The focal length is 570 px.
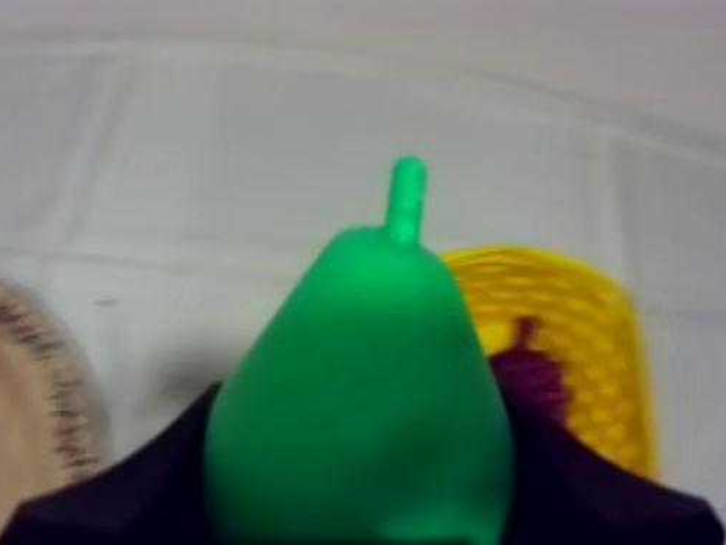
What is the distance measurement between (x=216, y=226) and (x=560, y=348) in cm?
25.8

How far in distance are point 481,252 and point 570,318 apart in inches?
3.78

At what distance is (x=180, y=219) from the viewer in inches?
15.70

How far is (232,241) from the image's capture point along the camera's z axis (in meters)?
0.40

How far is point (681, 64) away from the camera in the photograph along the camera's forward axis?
451mm

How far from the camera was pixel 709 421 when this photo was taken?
409 millimetres

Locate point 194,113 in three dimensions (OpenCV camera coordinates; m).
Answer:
(-0.137, -0.128, 0.431)

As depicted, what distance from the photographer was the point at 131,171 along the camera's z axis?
0.41 metres

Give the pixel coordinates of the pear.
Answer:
[365,384]

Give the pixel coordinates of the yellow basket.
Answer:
(606,363)

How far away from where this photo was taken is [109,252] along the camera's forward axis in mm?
381

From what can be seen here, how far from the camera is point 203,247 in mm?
394

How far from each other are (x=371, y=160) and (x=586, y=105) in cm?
23.2

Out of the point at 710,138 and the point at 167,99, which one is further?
the point at 710,138

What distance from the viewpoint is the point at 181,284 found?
1.254 feet

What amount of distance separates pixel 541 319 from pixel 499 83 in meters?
0.24

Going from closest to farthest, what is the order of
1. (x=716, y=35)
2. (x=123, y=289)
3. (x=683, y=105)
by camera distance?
(x=123, y=289)
(x=716, y=35)
(x=683, y=105)

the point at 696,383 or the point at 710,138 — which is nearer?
the point at 696,383

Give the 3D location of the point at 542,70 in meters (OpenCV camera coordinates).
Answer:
(0.167, -0.190, 0.484)
